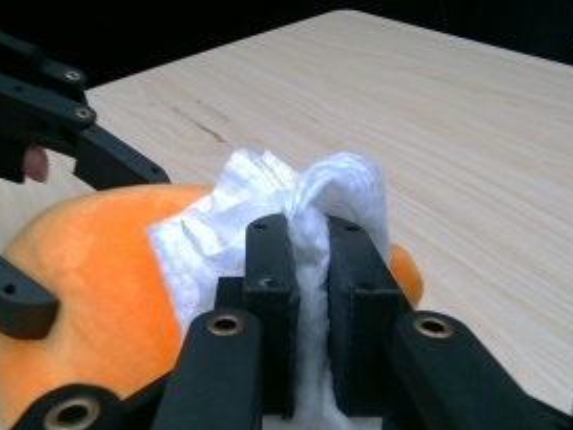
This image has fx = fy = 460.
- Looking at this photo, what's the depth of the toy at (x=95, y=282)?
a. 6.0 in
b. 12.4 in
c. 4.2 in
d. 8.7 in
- c
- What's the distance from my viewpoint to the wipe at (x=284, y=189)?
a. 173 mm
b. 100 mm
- b
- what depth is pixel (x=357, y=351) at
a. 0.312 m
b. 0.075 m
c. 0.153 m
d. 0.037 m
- b
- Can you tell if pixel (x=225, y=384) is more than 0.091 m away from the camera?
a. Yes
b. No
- b
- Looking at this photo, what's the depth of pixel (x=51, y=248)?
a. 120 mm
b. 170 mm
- a
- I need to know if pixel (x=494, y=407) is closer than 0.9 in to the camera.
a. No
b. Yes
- a
